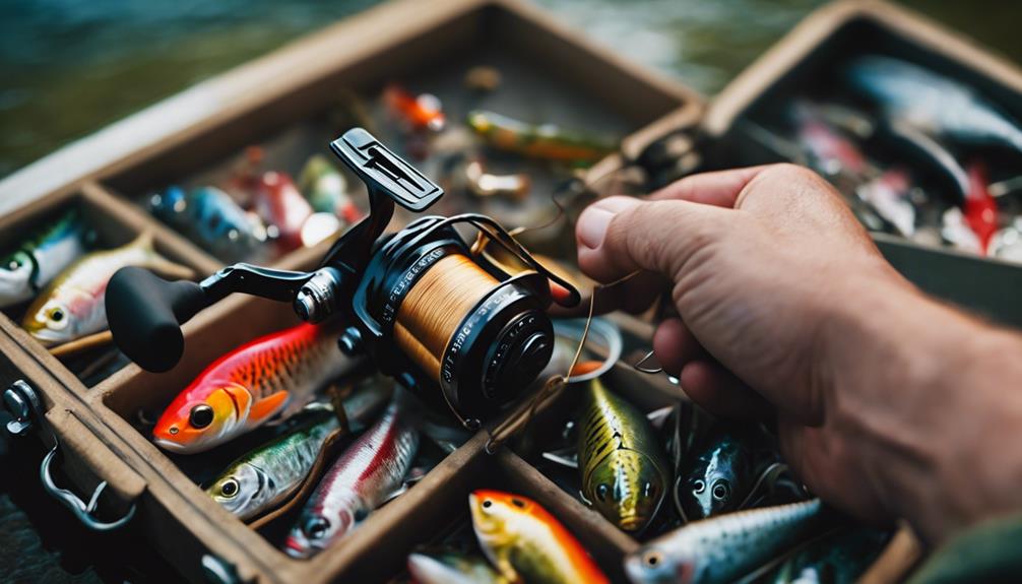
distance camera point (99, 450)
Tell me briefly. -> About 0.375 m from the camera.
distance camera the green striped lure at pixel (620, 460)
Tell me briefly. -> About 0.379 m from the camera.
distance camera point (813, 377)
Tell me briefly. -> About 0.353 m from the camera.
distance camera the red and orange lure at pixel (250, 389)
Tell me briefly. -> About 0.396 m from the camera.
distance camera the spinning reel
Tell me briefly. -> About 0.384 m from the camera.
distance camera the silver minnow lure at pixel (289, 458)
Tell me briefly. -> About 0.389 m from the camera.
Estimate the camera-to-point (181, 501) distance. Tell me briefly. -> The depth is 0.363 m.
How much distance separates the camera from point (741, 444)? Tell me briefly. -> Point (741, 444) sits about 0.395 m away.
